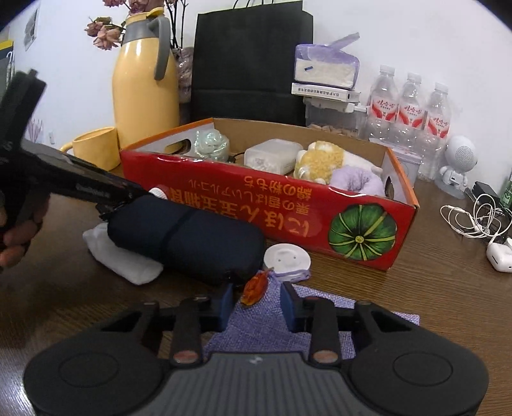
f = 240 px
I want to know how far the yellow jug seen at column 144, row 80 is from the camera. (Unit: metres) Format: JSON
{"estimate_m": 0.319}

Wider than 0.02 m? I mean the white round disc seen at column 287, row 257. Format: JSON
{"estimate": true}

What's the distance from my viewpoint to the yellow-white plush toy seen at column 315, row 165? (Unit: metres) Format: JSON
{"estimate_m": 0.285}

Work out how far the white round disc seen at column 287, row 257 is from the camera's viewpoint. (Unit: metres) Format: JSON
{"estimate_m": 0.190}

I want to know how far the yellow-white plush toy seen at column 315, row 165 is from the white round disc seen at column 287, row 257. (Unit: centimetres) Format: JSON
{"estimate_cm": 14.9}

